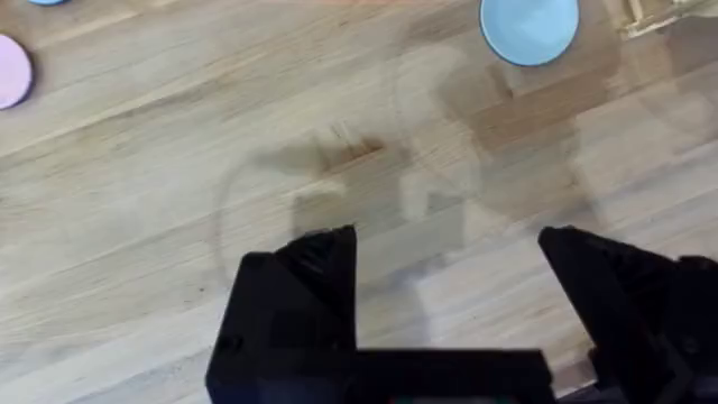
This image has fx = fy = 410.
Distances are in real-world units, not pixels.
How far is it from the spot at pixel <549, 37> over to the spot at pixel <26, 52>?
Answer:
Approx. 0.578 m
distance from camera to the spot at pixel <549, 37>?
Answer:
Approx. 0.470 m
quick q: the spot at pixel <480, 80> under 0.2 m from the cam?
Answer:
Nope
Give me the range from the camera to the spot at pixel <277, 73>.
Answer:
Approx. 0.458 m
At what distance from the camera does the spot at pixel <26, 52> appear?
Answer:
Approx. 0.438 m
From where this photo was taken, how far away is the spot at pixel <393, 213>?
Answer:
Approx. 0.473 m
Checking: how far is the spot at pixel <190, 183> from the spot at pixel <277, 73>?
Answer:
Approx. 0.157 m
